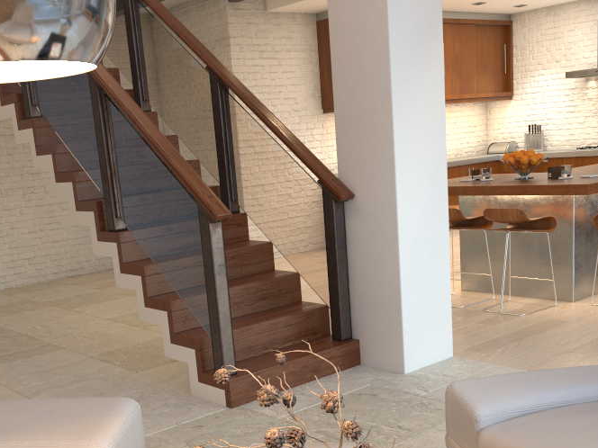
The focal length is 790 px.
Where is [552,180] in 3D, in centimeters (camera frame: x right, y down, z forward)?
(186, -30, 598)

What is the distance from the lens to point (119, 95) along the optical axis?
4590 mm

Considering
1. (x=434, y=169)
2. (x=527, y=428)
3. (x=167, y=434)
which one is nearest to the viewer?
(x=527, y=428)

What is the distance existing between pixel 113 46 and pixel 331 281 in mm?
2884

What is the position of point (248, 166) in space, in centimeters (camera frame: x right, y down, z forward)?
(-34, -37, 526)

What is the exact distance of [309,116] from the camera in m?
9.77

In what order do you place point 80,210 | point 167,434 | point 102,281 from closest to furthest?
point 167,434
point 80,210
point 102,281

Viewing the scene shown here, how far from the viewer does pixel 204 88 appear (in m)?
5.50

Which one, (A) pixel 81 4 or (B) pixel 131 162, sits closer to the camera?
(A) pixel 81 4

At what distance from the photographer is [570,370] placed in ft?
9.11

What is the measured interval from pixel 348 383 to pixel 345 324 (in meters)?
0.45

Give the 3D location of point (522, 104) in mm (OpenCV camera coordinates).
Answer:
(3158, -1654, 11671)

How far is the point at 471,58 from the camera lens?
36.5 feet

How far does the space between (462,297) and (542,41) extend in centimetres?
606

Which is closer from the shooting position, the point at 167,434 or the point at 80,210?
the point at 167,434

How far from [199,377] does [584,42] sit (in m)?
8.49

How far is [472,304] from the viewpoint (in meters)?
6.19

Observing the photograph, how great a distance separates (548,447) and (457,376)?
2126mm

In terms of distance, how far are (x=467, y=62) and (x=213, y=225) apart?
780cm

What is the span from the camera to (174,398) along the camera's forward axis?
4.35 m

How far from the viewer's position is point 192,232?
4254 mm

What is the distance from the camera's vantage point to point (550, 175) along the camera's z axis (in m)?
6.18

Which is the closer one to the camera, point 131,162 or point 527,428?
point 527,428
